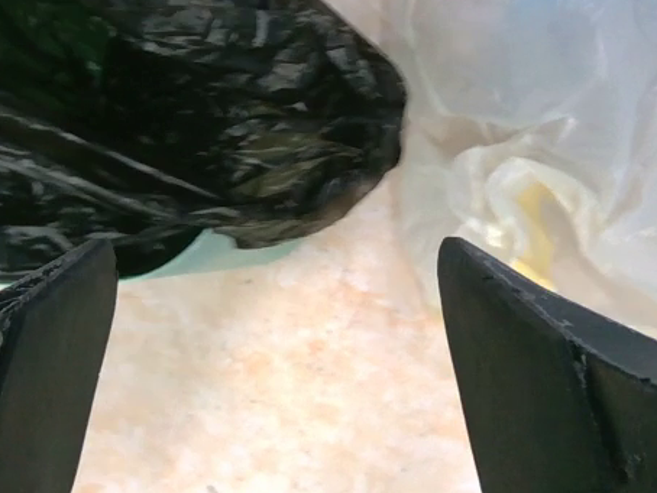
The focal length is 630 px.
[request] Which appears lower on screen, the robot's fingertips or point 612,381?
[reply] Point 612,381 is lower in the photo.
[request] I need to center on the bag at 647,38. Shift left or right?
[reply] Going by the photo, right.
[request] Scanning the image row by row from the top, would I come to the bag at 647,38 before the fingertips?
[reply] Yes.
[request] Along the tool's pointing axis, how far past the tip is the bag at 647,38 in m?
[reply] Around 0.182 m to go.
